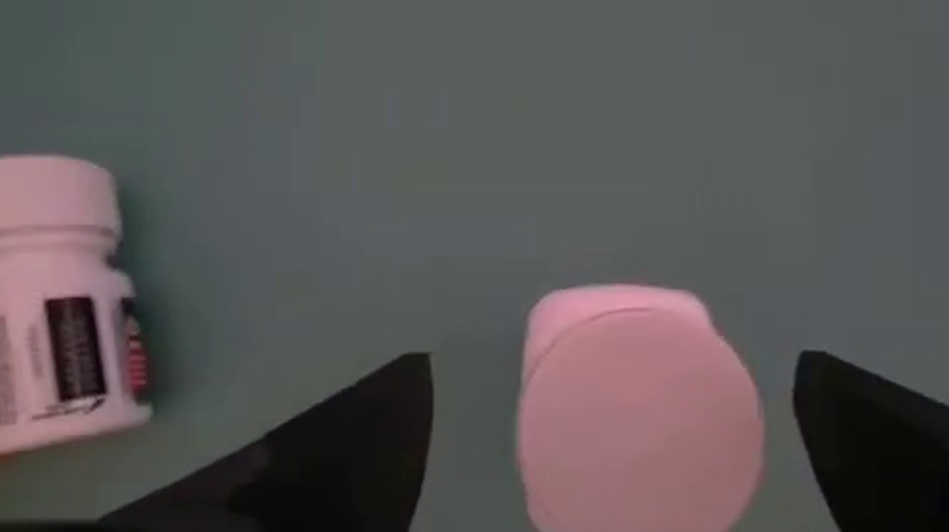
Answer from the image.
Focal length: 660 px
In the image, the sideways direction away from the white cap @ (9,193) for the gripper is right.
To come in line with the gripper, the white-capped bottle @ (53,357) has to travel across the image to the right.
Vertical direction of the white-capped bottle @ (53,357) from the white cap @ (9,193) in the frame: down
